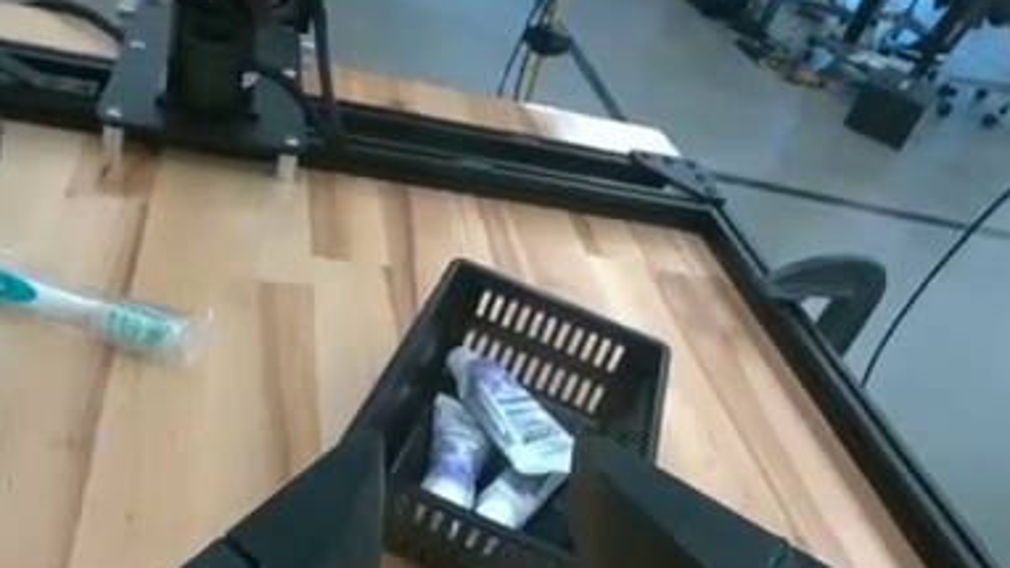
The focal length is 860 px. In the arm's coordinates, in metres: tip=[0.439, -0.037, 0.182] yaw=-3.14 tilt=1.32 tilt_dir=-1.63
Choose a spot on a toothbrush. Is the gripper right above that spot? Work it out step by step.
Toothbrush: pixel (9, 291)
Going straight down, the gripper lands: below the picture
Gap right in the picture ≈ -0.159 m
Gap up in the picture ≈ 0.248 m
Picture right, in the arm's axes = (cos(yaw), sin(yaw)) = (cos(-3.14), sin(-3.14)) = (-1.000, -0.002)
Picture up, in the arm's axes = (-sin(yaw), cos(yaw)) = (0.002, -1.000)
Move = gap right × picture right + gap up × picture up = -0.159 × (-1.000, -0.002) + 0.248 × (0.002, -1.000) = (0.159, -0.248) m
Target = tip + move = (0.439, -0.037) + (0.159, -0.248) = (0.598, -0.285) m
Distance to move = √(0.159² + (-0.248)²) = 0.295 m
Lined up (within 0.02 m)? 0.295 ≥ 0.02, so no
